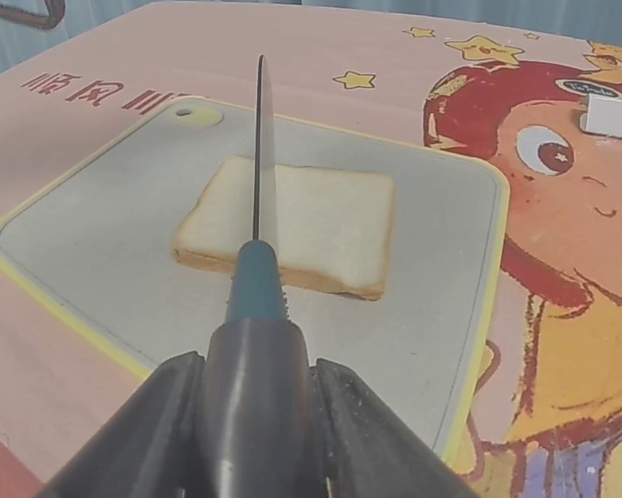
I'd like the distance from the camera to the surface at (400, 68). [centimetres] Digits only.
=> 35.8
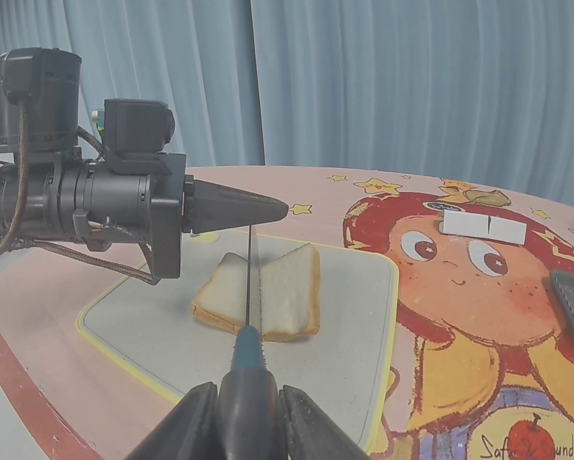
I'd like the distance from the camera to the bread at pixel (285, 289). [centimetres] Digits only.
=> 18.3
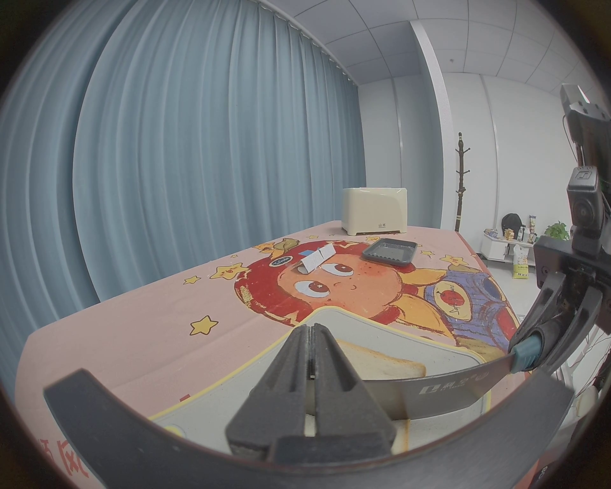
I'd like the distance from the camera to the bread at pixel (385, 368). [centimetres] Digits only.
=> 11.3
